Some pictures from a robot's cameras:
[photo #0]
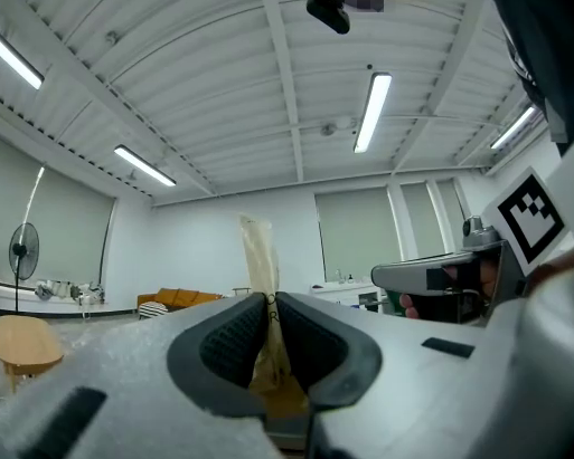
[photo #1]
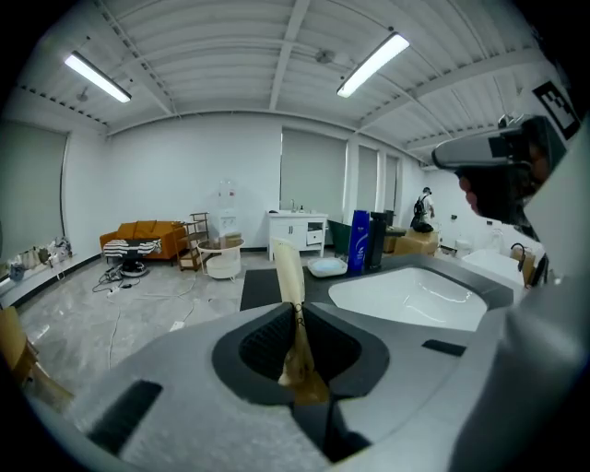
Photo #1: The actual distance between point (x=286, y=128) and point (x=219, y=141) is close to 136 centimeters.
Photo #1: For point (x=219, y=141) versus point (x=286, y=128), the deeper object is point (x=286, y=128).
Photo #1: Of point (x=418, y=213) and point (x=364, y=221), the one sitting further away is point (x=418, y=213).
